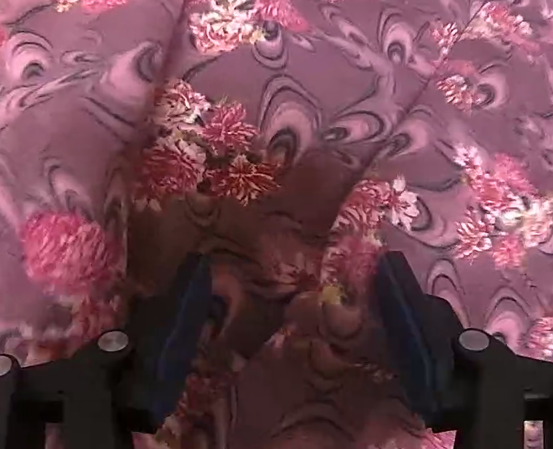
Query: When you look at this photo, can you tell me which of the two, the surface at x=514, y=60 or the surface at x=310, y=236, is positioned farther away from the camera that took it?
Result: the surface at x=514, y=60
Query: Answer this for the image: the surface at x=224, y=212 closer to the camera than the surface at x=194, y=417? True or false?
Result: false
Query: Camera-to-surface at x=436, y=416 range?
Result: around 6.8 centimeters
